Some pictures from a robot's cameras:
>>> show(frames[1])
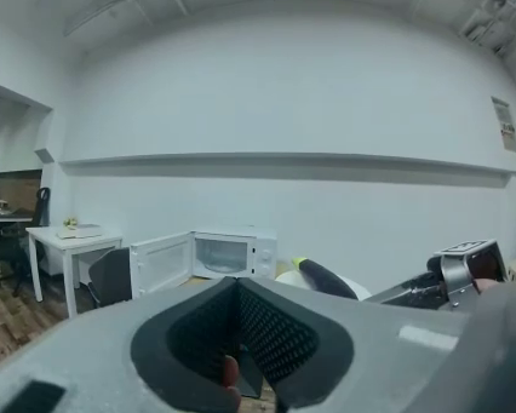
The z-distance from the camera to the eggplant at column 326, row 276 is 25.7 cm.
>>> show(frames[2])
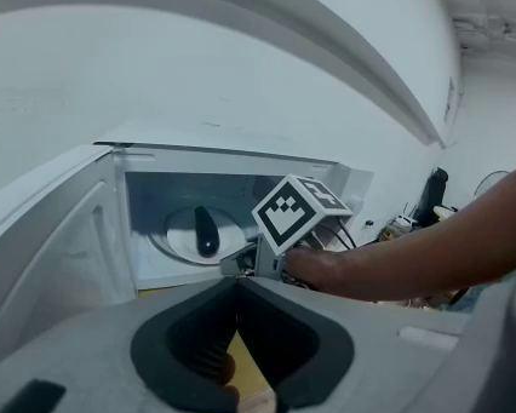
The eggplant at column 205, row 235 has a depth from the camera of 33.5 cm.
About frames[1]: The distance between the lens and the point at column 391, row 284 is 127.8 cm.
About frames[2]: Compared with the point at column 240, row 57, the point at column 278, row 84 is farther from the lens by 12.5 cm.
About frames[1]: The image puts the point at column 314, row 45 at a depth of 113.0 cm.
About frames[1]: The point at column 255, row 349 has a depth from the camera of 8.9 cm.
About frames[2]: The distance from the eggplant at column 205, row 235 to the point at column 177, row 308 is 27.3 cm.
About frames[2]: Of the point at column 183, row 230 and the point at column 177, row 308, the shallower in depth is the point at column 177, row 308.
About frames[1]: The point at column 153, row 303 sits 7.2 cm from the camera.
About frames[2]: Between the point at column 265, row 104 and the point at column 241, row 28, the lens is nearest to the point at column 241, row 28.
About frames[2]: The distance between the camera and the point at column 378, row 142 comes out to 126.7 cm.
